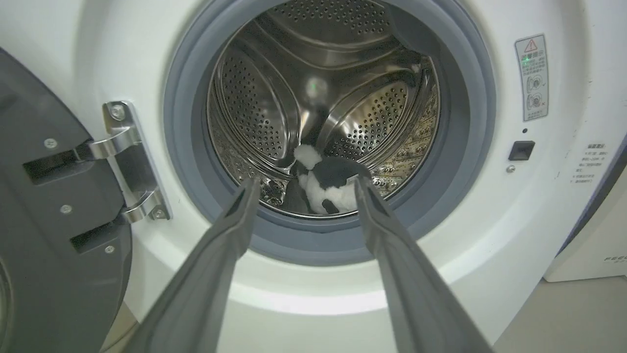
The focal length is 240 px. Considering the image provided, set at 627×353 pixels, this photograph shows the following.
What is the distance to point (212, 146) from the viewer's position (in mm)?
339

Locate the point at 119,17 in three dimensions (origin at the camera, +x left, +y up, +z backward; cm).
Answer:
(16.1, 12.9, -19.5)

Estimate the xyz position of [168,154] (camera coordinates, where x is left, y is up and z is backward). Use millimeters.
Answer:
(153, 17, -259)

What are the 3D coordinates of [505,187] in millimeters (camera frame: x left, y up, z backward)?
(-229, -19, -275)

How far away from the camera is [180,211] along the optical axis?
295 millimetres

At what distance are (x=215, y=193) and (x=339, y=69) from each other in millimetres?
431

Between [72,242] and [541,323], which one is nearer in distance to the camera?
[72,242]

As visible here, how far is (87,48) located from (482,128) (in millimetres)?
370

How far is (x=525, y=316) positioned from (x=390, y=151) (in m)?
0.520

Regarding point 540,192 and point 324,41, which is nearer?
point 540,192

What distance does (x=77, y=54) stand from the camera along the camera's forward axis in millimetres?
195

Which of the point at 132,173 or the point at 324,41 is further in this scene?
the point at 324,41

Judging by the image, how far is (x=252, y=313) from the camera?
0.357 m

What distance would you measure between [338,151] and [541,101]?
463mm

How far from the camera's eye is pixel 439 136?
0.299 m

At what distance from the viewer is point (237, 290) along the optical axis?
0.349 meters

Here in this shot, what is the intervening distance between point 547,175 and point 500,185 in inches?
1.82

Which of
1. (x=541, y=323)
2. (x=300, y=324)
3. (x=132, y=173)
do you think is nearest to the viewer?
(x=132, y=173)

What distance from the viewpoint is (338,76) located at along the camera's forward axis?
1.920 ft

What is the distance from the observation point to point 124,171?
0.260 m

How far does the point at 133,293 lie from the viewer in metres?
0.340

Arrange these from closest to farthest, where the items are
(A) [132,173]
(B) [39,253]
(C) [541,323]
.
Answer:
(B) [39,253], (A) [132,173], (C) [541,323]

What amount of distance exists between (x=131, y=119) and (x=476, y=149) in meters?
0.352
